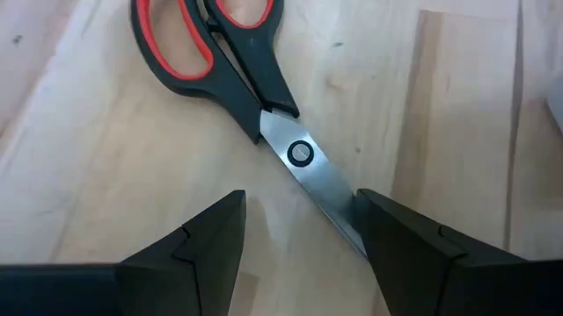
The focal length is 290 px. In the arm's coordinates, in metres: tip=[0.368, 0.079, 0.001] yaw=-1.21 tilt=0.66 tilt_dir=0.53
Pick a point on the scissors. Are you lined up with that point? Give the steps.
Scissors: pixel (262, 112)
Going straight down, the gripper lands at: (308, 207)
Error right in the picture ≈ -0.018 m
Error up in the picture ≈ 0.039 m
Picture right, in the arm's axes = (cos(yaw), sin(yaw)) = (cos(-1.21), sin(-1.21)) = (0.353, -0.936)
Picture up, in the arm's axes = (-sin(yaw), cos(yaw)) = (0.936, 0.353)
Move = error right × picture right + error up × picture up = -0.018 × (0.353, -0.936) + 0.039 × (0.936, 0.353) = (0.030, 0.031) m
Target = tip + move = (0.368, 0.079) + (0.030, 0.031) = (0.398, 0.110) m
Distance to move = √(0.030² + 0.031²) = 0.043 m
Lined up (within 0.02 m)? 0.043 ≥ 0.02, so no
